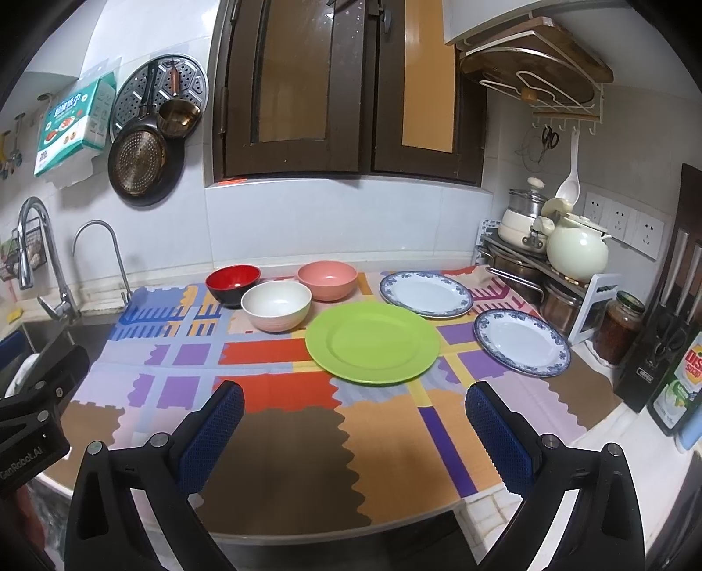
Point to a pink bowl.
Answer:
[327,280]

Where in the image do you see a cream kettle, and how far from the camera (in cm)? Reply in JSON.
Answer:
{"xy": [577, 251], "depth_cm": 39.0}

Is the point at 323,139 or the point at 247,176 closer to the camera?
the point at 323,139

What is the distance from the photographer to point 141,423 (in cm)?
25.7

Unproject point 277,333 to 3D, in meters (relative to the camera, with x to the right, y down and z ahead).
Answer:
(-0.137, 0.054, 0.466)

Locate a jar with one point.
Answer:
[619, 330]

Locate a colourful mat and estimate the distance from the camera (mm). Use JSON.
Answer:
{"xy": [281, 439], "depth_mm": 281}

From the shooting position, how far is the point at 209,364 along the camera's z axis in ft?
1.24

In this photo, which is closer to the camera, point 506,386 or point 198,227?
point 506,386

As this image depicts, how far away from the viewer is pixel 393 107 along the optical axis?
0.56 meters

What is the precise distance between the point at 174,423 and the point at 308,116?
663 mm

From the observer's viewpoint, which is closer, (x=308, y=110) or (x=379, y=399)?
(x=379, y=399)

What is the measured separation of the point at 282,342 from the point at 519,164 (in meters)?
0.80

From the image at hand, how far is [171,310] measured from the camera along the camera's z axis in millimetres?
506

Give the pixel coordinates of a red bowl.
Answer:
(234,283)

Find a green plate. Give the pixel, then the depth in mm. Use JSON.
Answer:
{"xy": [372, 341], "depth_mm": 449}

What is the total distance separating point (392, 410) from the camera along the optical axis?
329 millimetres

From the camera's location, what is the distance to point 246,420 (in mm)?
299

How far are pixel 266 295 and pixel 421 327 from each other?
299mm

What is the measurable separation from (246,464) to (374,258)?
21.77 inches

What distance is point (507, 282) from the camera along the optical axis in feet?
1.99

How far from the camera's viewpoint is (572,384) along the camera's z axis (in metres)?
0.35

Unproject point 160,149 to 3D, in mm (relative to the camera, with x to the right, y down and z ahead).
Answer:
(-414, -325, 395)
